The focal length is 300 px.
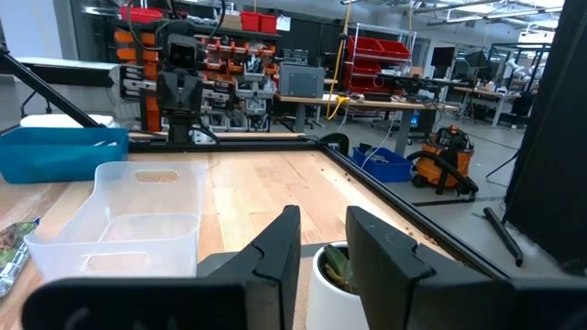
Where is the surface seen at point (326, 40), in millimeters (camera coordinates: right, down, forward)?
(511, -2020, 4751)

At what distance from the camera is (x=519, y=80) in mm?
4967

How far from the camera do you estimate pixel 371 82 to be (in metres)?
4.731

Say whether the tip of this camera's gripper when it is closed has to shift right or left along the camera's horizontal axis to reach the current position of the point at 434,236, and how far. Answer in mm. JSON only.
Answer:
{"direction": "right", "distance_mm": 197}

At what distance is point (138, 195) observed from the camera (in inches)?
16.77

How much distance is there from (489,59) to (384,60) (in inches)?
74.49

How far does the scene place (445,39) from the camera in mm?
5024

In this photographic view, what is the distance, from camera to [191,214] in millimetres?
448

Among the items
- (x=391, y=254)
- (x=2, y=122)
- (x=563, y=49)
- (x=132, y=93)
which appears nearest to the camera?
(x=391, y=254)

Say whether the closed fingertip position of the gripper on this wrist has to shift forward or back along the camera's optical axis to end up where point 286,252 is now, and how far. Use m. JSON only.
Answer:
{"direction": "back", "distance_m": 0.040}

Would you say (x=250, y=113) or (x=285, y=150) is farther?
(x=250, y=113)

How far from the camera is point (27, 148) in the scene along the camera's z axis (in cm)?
47.5

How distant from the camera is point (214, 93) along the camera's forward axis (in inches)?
21.79

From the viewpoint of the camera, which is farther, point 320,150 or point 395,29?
point 395,29

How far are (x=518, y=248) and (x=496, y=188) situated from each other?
51.94 inches

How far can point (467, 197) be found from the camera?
2708 millimetres

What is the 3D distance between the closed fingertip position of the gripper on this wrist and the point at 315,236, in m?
0.328

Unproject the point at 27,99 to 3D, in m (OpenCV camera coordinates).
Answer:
(-3.142, -0.793, 3.462)

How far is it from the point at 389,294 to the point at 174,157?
26.63 inches

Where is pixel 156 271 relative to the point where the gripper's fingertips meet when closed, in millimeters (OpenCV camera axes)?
(-136, 77, 159)

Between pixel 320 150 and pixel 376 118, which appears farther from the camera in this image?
pixel 376 118

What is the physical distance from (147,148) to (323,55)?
447.2cm

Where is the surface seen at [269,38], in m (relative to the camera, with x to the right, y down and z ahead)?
(-0.195, -0.962, 2.230)

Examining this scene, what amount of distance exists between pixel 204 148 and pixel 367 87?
4422 millimetres

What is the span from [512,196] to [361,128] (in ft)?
7.434

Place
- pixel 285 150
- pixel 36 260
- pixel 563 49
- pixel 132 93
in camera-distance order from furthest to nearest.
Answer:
pixel 563 49
pixel 285 150
pixel 132 93
pixel 36 260

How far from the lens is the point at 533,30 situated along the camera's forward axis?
16.345ft
